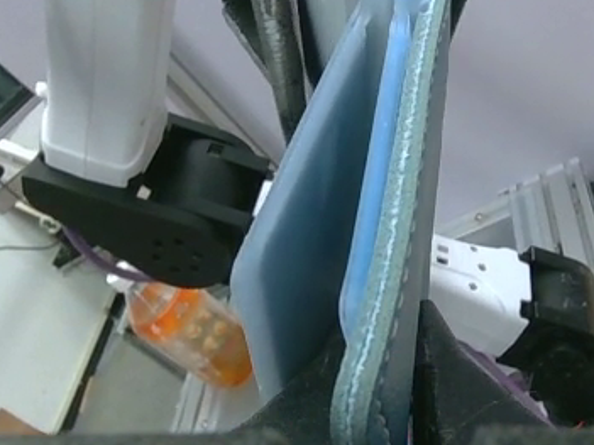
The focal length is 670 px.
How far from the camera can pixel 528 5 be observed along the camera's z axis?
607 mm

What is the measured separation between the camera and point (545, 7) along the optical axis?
60.4cm

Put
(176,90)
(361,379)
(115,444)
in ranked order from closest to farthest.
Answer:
(115,444), (361,379), (176,90)

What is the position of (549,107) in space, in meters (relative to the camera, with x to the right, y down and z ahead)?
(0.266, -0.122, 0.675)

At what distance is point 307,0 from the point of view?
0.16 m

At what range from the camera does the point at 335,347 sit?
109mm

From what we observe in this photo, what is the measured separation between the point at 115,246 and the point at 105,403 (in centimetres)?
258.8

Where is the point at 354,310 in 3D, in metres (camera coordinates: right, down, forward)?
(0.006, 0.010, 0.073)

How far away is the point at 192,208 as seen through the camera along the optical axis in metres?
0.41

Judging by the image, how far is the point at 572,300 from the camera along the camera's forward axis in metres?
0.44

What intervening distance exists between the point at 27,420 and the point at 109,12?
2.76 meters

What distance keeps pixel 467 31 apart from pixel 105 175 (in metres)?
0.40

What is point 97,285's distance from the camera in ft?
11.00

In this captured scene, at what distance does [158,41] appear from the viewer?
0.35m

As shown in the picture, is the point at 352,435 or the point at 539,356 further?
the point at 539,356

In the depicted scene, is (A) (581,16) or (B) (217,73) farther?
(B) (217,73)

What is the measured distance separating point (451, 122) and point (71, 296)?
2.79m

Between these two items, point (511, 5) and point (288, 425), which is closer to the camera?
point (288, 425)

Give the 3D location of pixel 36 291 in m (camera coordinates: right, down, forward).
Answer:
(-1.118, 0.304, 3.065)

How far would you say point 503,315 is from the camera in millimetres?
430

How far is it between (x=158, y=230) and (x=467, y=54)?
39.6 centimetres

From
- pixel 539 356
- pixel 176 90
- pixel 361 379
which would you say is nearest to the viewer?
pixel 361 379
